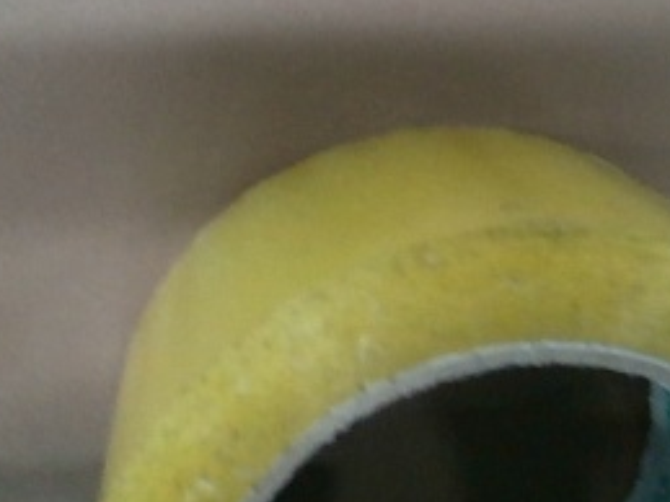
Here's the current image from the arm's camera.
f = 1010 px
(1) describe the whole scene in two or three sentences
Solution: A yellow roll of tape fills much of the lower right, cut off by the bottom and right edges of the frame. Its pale inner ring surrounds a dark opening, with a bit of teal showing at the right edge. The background is a plain, blurry greyish-brown surface.
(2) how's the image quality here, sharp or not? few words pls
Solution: Soft, grainy and dim
(3) How far off is point (422,433) from whoever took this picture? No need to be exact. Tell me briefly.
Solution: From the lens, point (422,433) is about 177 millimetres away.
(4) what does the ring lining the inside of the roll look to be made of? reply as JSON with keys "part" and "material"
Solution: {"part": "inner ring", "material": "cardboard"}
(5) Point (547,399) and the tape at (456,285): which is further from the camera? Answer in a sentence.
Solution: Of point (547,399) and the tape at (456,285), the one sitting further away is point (547,399).
(6) Quick check: how far is the tape at (456,285) from point (422,433)? No need to be exact. Answer in a sentence.
Solution: The distance from the tape at (456,285) to point (422,433) is 70 millimetres.
(7) Identify whichever of point (505,428) and point (371,226) lies farther from the camera. Answer in a sentence.
Solution: Of point (505,428) and point (371,226), the more distant from the viewpoint is point (505,428).
